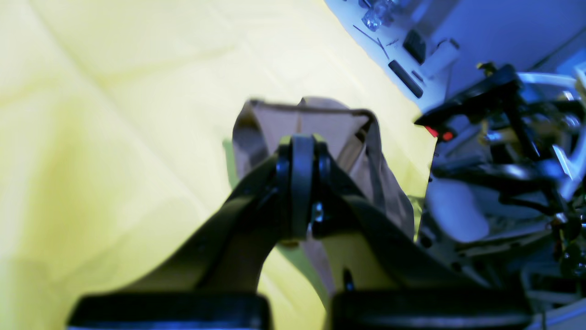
Q: Estimate how far from the lens the surface at (131,163) is. Answer in m. Answer in a sentence.
A: The camera's distance to the surface at (131,163) comes out to 0.202 m.
Q: What's the depth of the surface at (194,210) in this frame? Answer in m. Answer in a sentence.
A: Relative to the camera, the surface at (194,210) sits at a depth of 0.212 m.
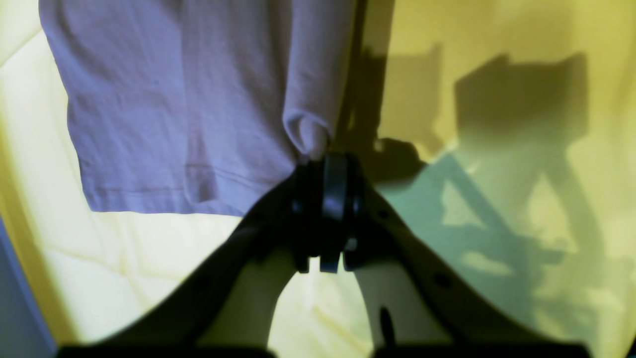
Q: Estimate how far from the lens the surface at (522,113) is. Answer in m. Answer in a sentence.
A: The camera's distance to the surface at (522,113) comes out to 0.118 m.
Q: What's the depth of the surface at (67,184) in this frame? Answer in m. Answer in a sentence.
A: Relative to the camera, the surface at (67,184) sits at a depth of 0.255 m.
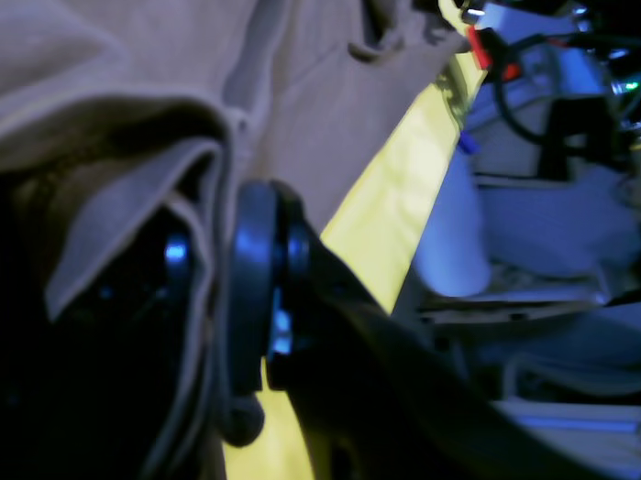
Q: Estimate how far from the lens the surface at (434,126) is. Answer in m. Answer in a sentence.
A: The camera's distance to the surface at (434,126) comes out to 0.435 m.
Q: What's the depth of the surface at (372,207) in this frame? Answer in m. Answer in a sentence.
A: Relative to the camera, the surface at (372,207) sits at a depth of 0.319 m.
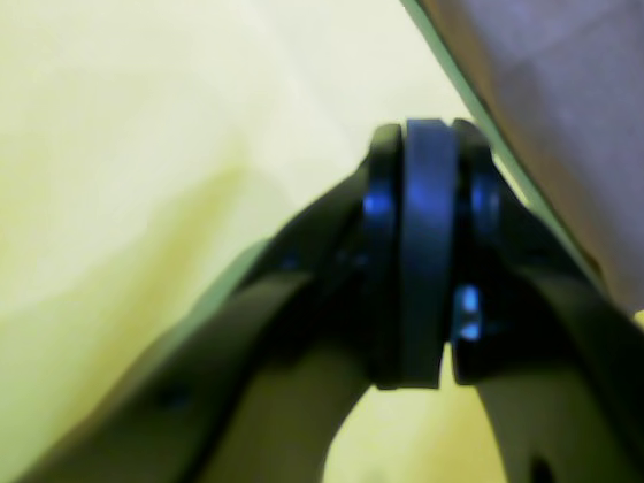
Q: Estimate how far from the lens the surface at (52,189) is. Answer in m. Answer in a sentence.
A: The camera's distance to the surface at (52,189) comes out to 0.145 m.
Q: What's the depth of the surface at (193,375) in this frame? Answer in m. Answer in a sentence.
A: Relative to the camera, the surface at (193,375) sits at a depth of 0.070 m.
